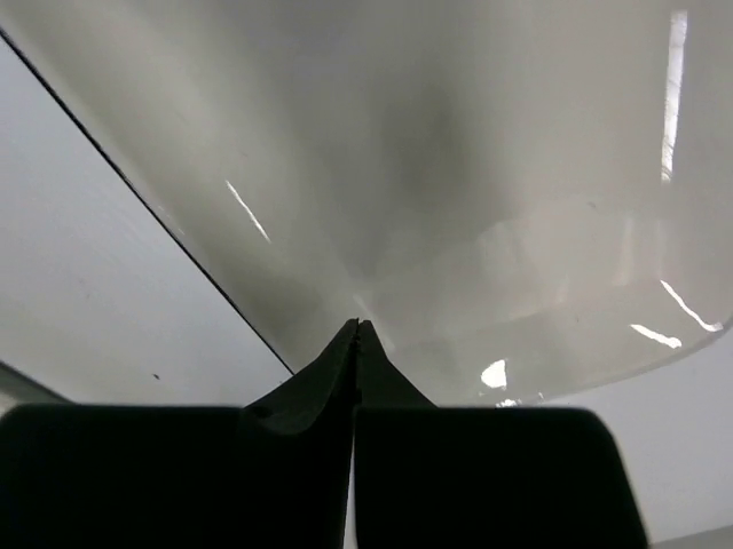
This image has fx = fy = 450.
From the camera's point of view, how much farther is the spot at 704,390 than the plate at 458,172?
A. 5 cm
B. 1 cm
C. 11 cm
D. 2 cm
Answer: C
If you stretched a string from the plate at 458,172 straight to the spot at 198,17, how long would it be?
A. 14 cm
B. 8 cm
Answer: B
Distance of the spot at 535,204 relative to the spot at 693,268?
A. 13 cm
B. 8 cm
C. 19 cm
Answer: B
Given the spot at 693,268 and the spot at 622,129, return the one closer to the camera.
A. the spot at 622,129
B. the spot at 693,268
Answer: A
